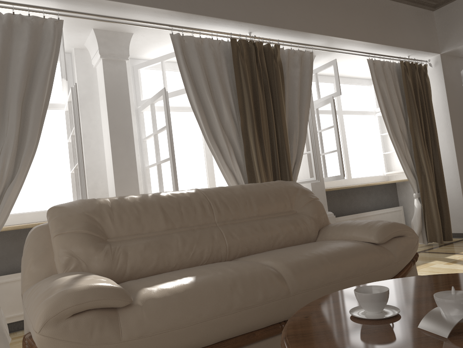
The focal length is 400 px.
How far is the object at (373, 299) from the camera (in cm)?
124.6
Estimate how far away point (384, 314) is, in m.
1.23
